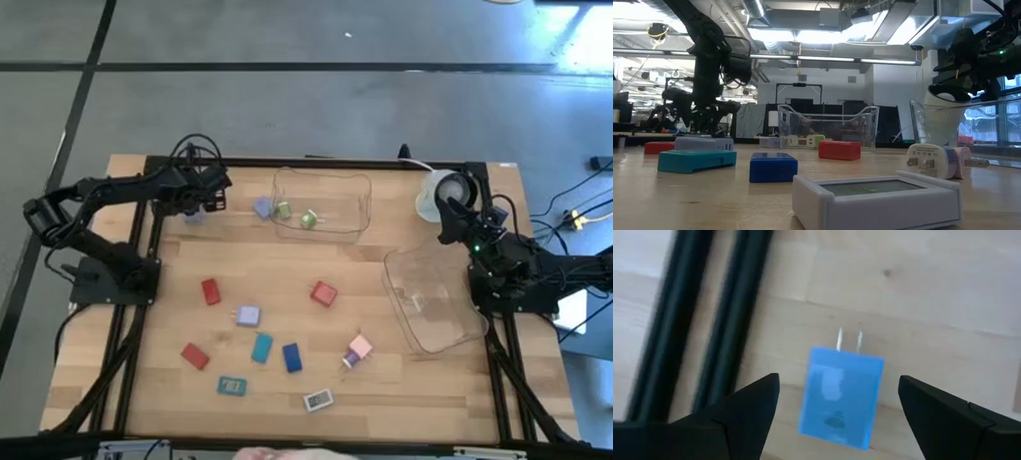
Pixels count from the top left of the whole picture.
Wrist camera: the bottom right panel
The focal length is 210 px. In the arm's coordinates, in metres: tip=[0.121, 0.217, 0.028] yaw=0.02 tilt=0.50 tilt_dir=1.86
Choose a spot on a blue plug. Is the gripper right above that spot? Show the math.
Blue plug: at (840, 397)
Spot straight below the gripper: (839, 381)
Offset right in the image ≈ 0.001 m
Offset up in the image ≈ -0.010 m
Image right, in the arm's axes = (cos(yaw), sin(yaw)) = (cos(0.02), sin(0.02)) = (1.000, 0.020)
Image up, in the arm's axes = (-sin(yaw), cos(yaw)) = (-0.020, 1.000)
Move = offset right * image right + offset up * image up = 0.001 * (1.000, 0.020) + (-0.010) * (-0.020, 1.000) = (0.001, -0.010) m
Goal = tip + move = (0.121, 0.217) + (0.001, -0.010) = (0.122, 0.207) m
Distance to move = sqrt(0.001^2 + (-0.010)^2) = 0.010 m
Lined up (within 0.02 m)? 0.010 < 0.02, so yes
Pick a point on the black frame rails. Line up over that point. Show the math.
Black frame rails: at (736, 326)
Spot straight below the gripper: (839, 381)
Offset right in the image ≈ -0.078 m
Offset up in the image ≈ 0.042 m
Image right, in the arm's axes = (cos(yaw), sin(yaw)) = (cos(0.02), sin(0.02)) = (1.000, 0.020)
Image up, in the arm's axes = (-sin(yaw), cos(yaw)) = (-0.020, 1.000)
Move = offset right * image right + offset up * image up = -0.078 * (1.000, 0.020) + 0.042 * (-0.020, 1.000) = (-0.079, 0.040) m
Goal = tip + move = (0.121, 0.217) + (-0.079, 0.040) = (0.042, 0.257) m
Distance to move = sqrt((-0.079)^2 + 0.040^2) = 0.089 m
Lined up already (within 0.02 m)? 0.089 >= 0.02, so no
